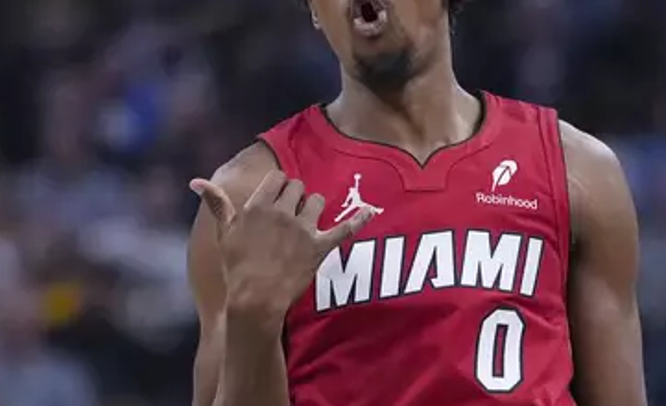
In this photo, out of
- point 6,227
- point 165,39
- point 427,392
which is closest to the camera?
point 427,392

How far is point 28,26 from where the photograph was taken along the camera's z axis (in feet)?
78.2

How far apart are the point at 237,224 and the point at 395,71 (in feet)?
2.73

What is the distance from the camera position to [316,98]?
2147cm

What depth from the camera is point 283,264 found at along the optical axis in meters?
6.40

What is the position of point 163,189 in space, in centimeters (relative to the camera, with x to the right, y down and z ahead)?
(-77, -6, 1987)

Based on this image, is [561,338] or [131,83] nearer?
[561,338]

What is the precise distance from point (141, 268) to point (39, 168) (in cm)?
175

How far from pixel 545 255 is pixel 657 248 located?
12.5m

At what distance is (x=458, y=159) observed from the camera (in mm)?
7192

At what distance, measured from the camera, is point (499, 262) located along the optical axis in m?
6.96

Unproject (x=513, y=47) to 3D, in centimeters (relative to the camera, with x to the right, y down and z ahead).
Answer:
(93, -80, 2258)

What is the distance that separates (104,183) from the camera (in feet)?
67.1

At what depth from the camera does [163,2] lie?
23.9 m

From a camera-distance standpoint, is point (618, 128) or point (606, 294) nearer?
point (606, 294)

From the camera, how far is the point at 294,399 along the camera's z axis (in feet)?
22.8

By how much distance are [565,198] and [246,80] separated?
14883mm

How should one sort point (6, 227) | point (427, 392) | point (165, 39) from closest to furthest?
point (427, 392), point (6, 227), point (165, 39)

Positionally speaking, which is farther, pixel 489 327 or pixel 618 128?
pixel 618 128

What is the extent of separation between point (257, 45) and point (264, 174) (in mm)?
15442

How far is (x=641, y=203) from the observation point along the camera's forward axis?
66.4 ft

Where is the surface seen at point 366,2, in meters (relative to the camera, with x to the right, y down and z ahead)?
(0.05, -0.32, 7.03)

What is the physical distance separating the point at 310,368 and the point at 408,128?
0.56 m
